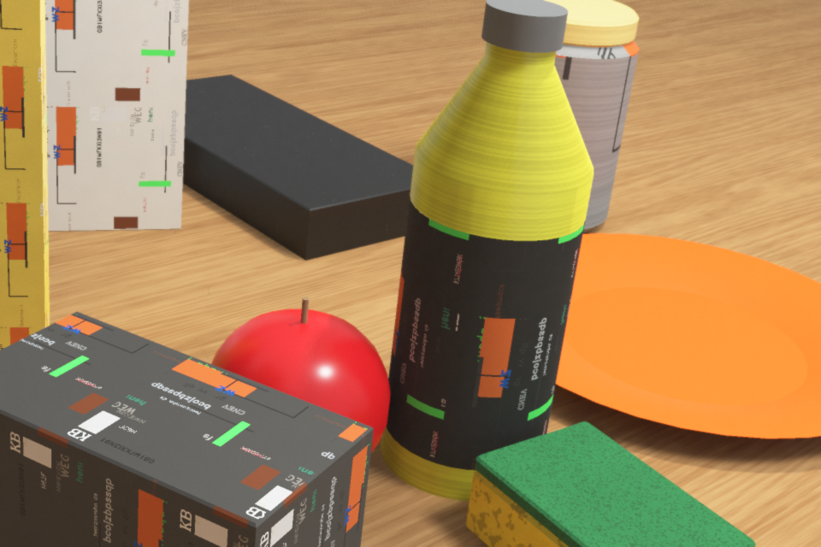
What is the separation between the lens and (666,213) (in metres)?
0.82

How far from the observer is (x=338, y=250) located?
2.325ft

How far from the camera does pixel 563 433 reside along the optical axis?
1.625 ft

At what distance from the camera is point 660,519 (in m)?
0.45

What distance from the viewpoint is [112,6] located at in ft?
2.13

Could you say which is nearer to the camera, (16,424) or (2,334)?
(16,424)

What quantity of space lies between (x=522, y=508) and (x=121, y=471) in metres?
0.16

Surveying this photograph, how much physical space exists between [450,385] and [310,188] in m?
0.25

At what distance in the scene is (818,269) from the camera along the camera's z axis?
0.77 m

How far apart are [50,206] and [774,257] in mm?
432

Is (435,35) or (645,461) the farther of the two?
(435,35)

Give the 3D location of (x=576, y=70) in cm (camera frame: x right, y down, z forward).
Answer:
(9.5, -11.6, 71.7)

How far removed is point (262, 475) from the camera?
366mm

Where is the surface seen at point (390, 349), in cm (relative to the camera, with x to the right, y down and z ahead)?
(-1.0, 3.7, 61.4)

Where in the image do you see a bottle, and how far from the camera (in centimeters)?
(487, 258), 45.9 centimeters

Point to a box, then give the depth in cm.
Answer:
(290,170), 73.2 cm

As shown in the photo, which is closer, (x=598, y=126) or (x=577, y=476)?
(x=577, y=476)

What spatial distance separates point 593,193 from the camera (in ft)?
2.49

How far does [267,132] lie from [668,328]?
0.940 feet
